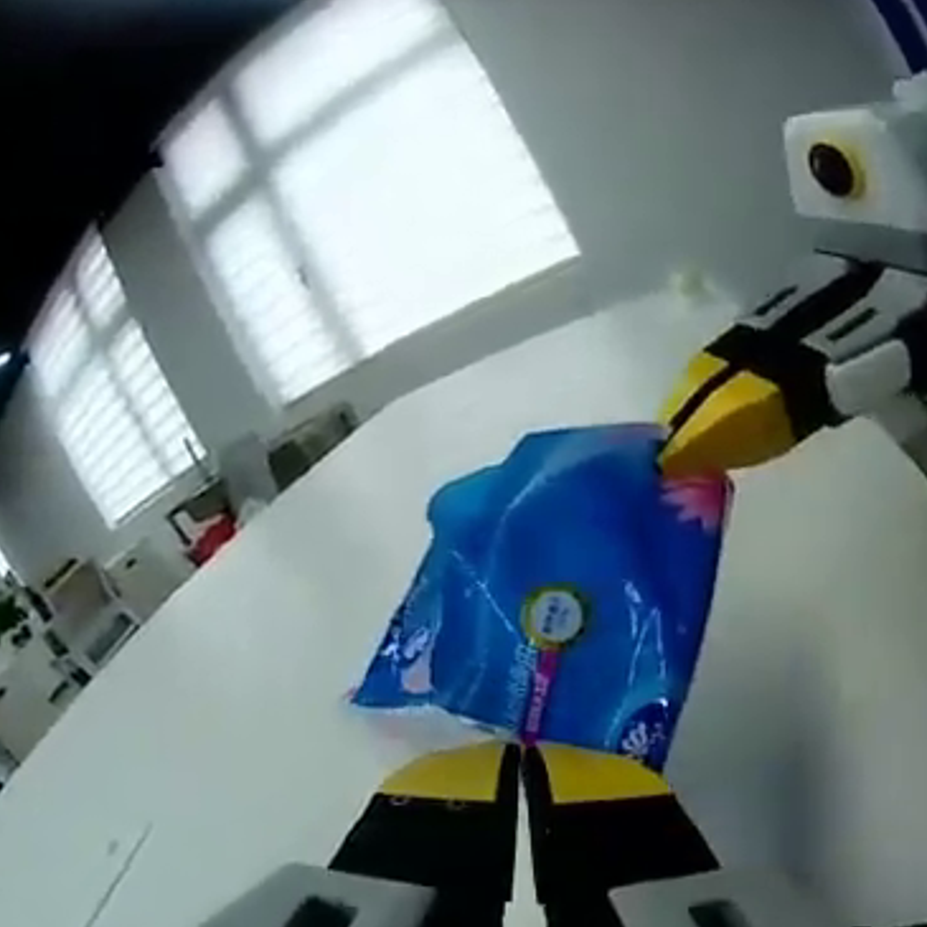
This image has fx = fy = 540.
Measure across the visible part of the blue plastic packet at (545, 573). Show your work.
Physical size ≈ 9.0 cm
Endpoints: (429, 549), (707, 608)
Size in pixels = sqrt((707 - 429)^2 + (608 - 549)^2) = 284 px
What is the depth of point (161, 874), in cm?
23.1
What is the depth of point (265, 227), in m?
2.119
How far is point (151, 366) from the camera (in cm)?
268.4
